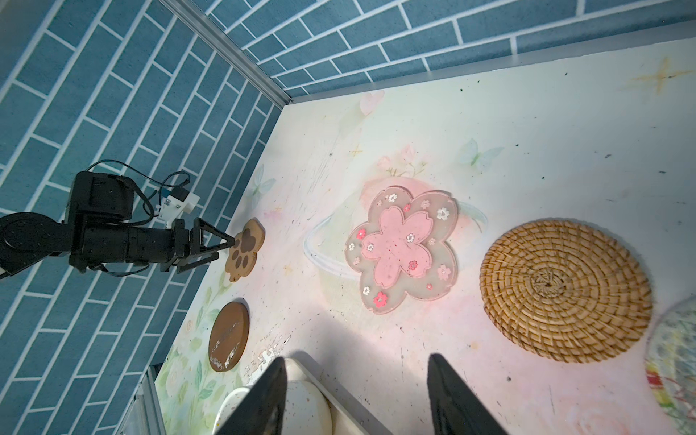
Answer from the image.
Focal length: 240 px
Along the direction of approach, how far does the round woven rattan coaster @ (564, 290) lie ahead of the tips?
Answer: Approximately 95 millimeters.
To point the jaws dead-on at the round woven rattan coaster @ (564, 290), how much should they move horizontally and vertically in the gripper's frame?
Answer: Right: 173 millimeters and down: 45 millimeters.
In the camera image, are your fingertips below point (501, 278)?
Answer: Yes.
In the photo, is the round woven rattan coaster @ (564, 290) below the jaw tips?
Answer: No.
